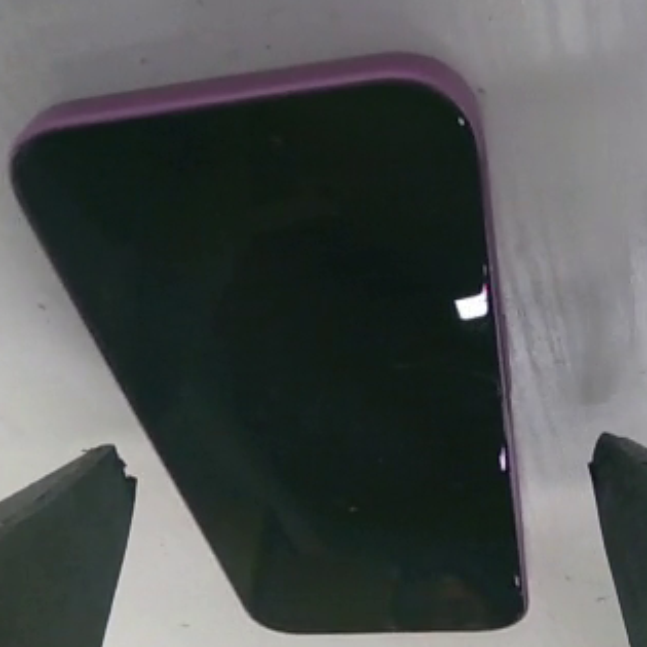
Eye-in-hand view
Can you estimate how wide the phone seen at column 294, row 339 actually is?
71mm
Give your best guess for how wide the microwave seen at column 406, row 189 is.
not in view
